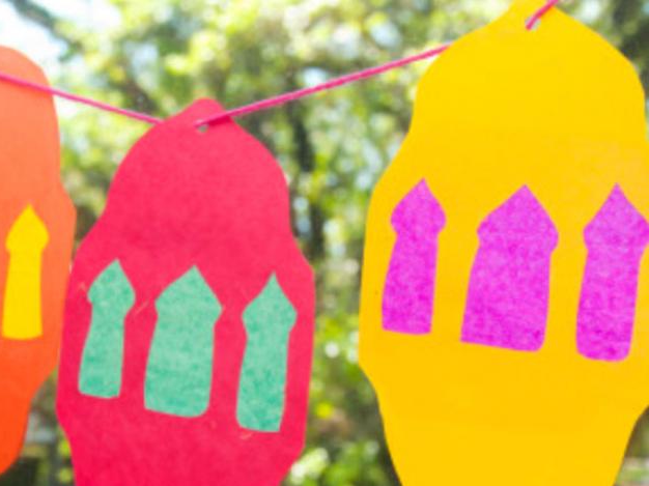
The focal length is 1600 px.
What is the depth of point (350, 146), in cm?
75.2
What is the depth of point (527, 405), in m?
0.608
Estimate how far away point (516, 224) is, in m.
0.615
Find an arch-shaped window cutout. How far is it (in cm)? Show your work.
Location: (611, 279)
Edge pixels: (600, 358), (621, 190)
Size in pixels = √((621 - 600)² + (358 - 190)²) = 169 px
Real size ≈ 6.4 cm
Depth = focal length × real size / size in pixels = 1600 × 6.4 / 169 = 60.6 cm
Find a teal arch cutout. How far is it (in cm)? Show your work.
Location: (265, 360)
Edge pixels: (257, 430), (274, 277)
Size in pixels = √((274 - 257)² + (430 - 277)²) = 154 px
Real size ≈ 6.4 cm
Depth = focal length × real size / size in pixels = 1600 × 6.4 / 154 = 66.5 cm
